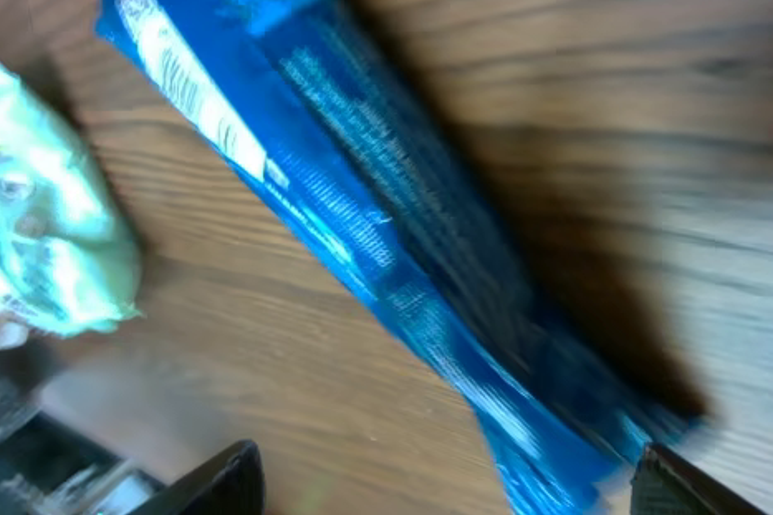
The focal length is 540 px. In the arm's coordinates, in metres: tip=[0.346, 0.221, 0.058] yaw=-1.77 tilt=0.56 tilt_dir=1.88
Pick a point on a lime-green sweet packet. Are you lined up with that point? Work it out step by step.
Lime-green sweet packet: pixel (25, 216)
Where the gripper would land: (567, 270)
Offset right in the picture ~ -0.216 m
Offset up in the picture ~ -0.035 m (as if seen from straight overhead; perspective puts the point's pixel above the landing spot)
Picture right, in the arm's axes = (cos(yaw), sin(yaw)) = (cos(-1.77), sin(-1.77)) = (-0.198, -0.980)
Picture up, in the arm's axes = (-sin(yaw), cos(yaw)) = (0.980, -0.198)
Move = offset right * picture right + offset up * picture up = -0.216 * (-0.198, -0.980) + (-0.035) * (0.980, -0.198) = (0.008, 0.219) m
New position = tip + move = (0.346, 0.221) + (0.008, 0.219) = (0.354, 0.440) m
Length of the move = sqrt(0.008**2 + 0.219**2) = 0.219 m
Lined up (within 0.02 m)? 0.219 >= 0.02, so no
